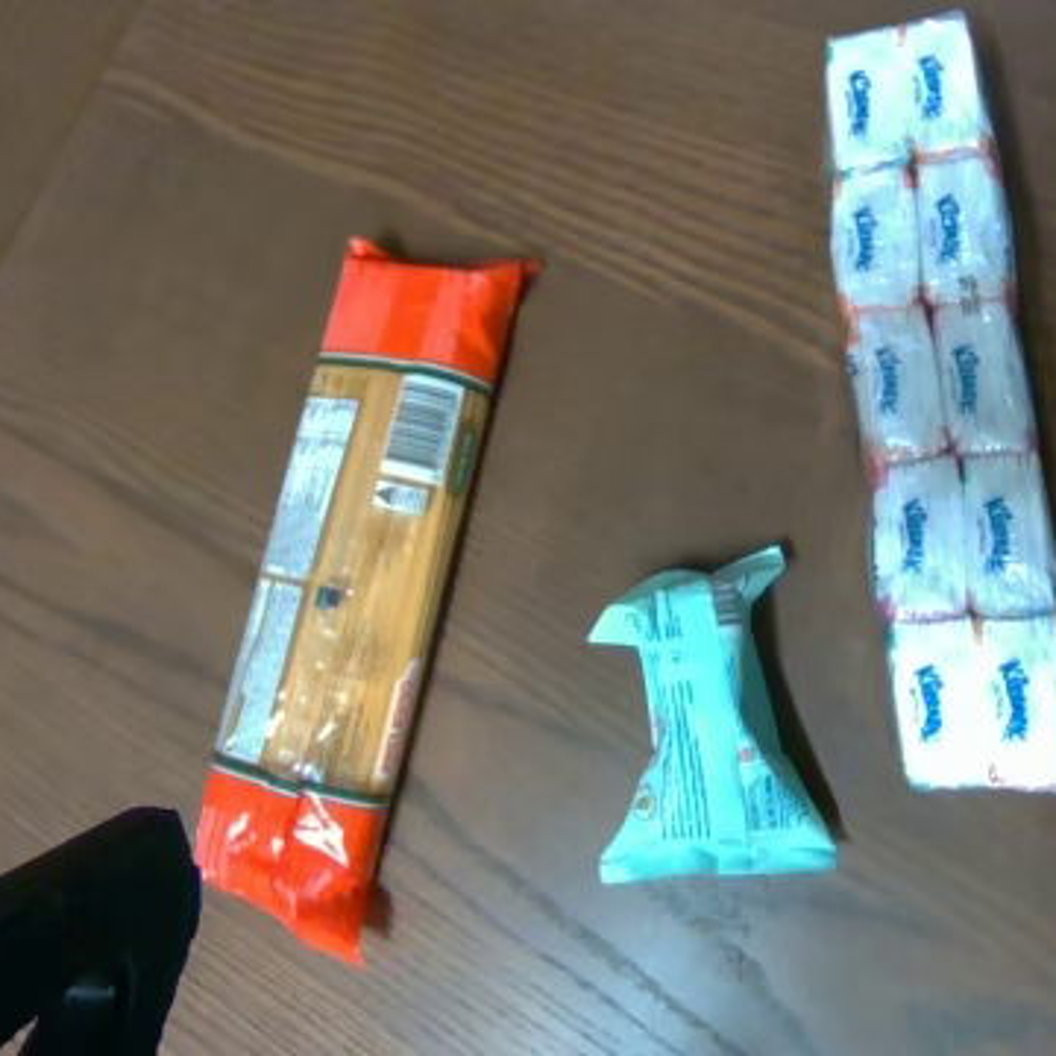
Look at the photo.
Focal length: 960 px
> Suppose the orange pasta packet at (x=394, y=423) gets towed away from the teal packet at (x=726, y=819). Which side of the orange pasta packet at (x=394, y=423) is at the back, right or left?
right
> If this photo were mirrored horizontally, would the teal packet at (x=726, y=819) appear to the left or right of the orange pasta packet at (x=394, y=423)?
left
